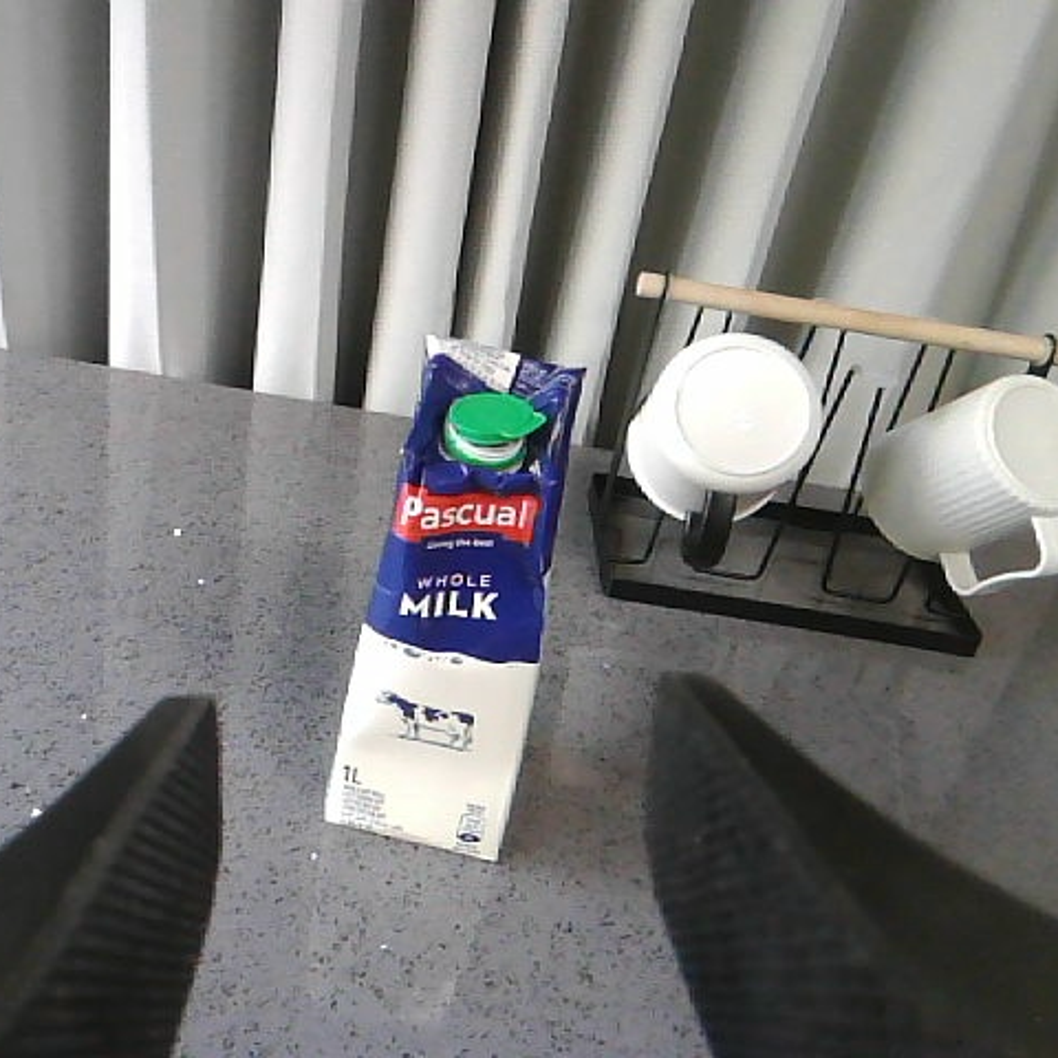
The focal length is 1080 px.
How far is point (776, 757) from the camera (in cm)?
9.4
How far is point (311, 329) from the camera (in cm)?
78.2
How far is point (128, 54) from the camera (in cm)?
68.9
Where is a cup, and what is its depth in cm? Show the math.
Location: (995, 463)
Endpoints: (948, 403), (1034, 577)
Span in the image = √((1034 − 948)² + (577 − 403)²) = 194 px
Real span ≈ 10.2 cm
Distance = focal length × real span / span in the image = 1080 × 10.2 / 194 = 56.8 cm
